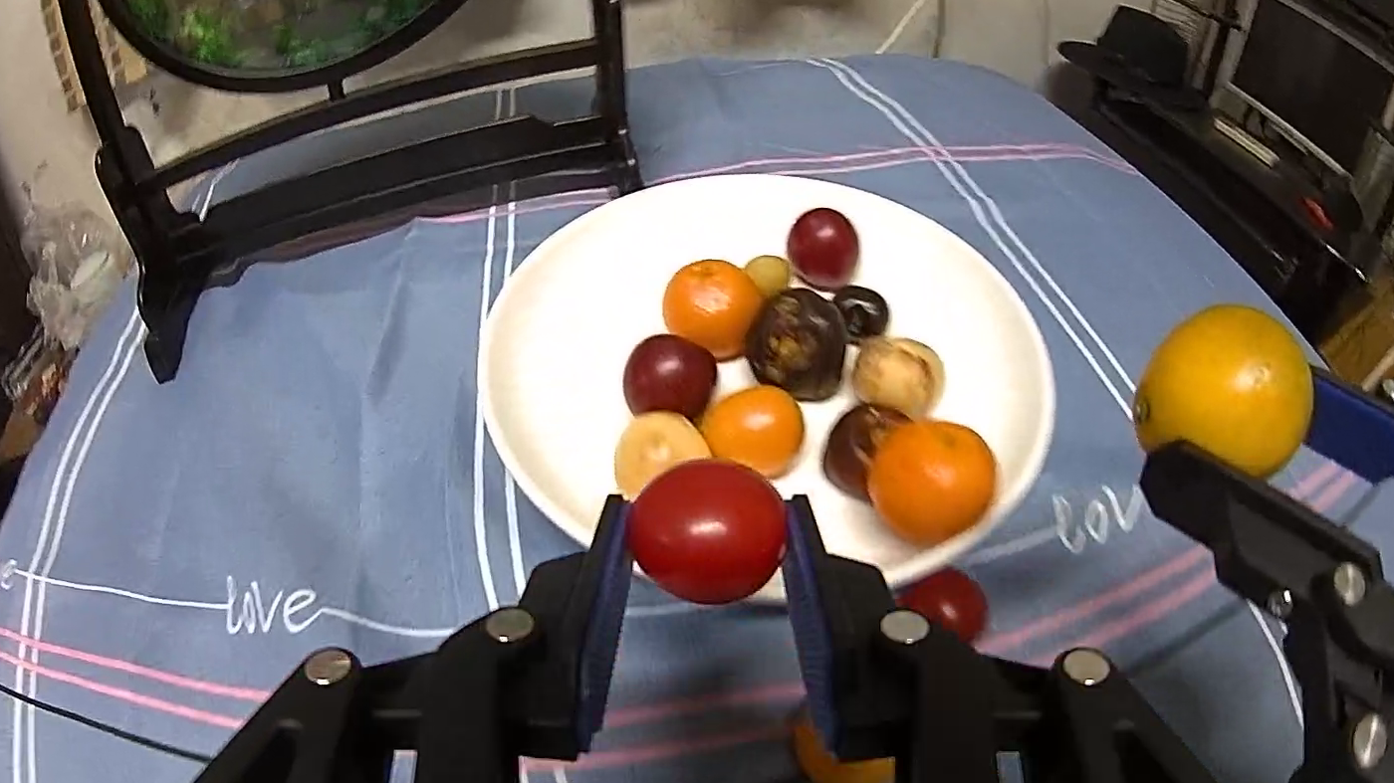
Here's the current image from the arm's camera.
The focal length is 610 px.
**Question:** From this photo, how wide is the red tomato? Give it in m.
**Answer:** Roughly 0.029 metres.

**Question:** Judging from the image, how far is the desk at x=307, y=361 from the red tomato at x=707, y=532? Give it in m.
**Answer:** Estimated: 0.285 metres.

**Question:** Does the red tomato or the white plate sit farther from the camera?
**Answer:** The white plate is further.

